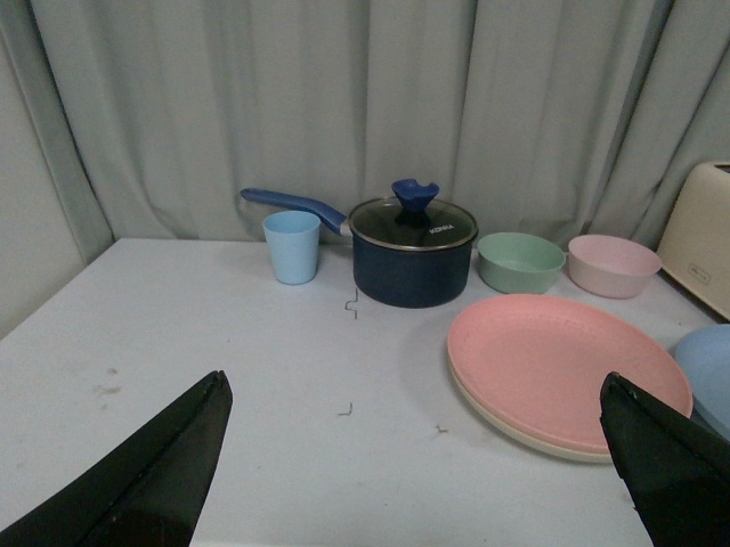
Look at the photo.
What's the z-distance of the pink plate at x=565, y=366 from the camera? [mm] 476 mm.
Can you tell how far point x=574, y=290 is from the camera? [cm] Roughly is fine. 62 cm.
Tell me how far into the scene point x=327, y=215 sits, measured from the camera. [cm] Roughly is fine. 62 cm.
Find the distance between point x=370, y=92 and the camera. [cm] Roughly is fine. 58 cm.
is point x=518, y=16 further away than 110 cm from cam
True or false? False.
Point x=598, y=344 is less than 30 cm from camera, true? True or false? False.
